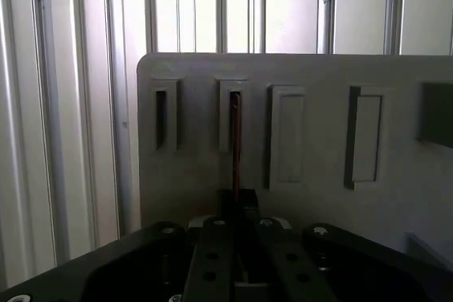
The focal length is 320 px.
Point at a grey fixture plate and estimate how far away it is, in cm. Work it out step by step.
Pixel: (374, 181)
Opposite edges: (301, 226), (303, 54)
Span in pixels = √((303 − 301)² + (226 − 54)²) = 172 px
Actual span ≈ 10.0 cm
Depth = focal length × actual span ÷ span in pixels = 320 × 10.0 ÷ 172 = 18.6 cm
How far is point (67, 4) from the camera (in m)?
0.17
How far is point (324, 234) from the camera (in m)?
0.12
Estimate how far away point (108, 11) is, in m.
0.18
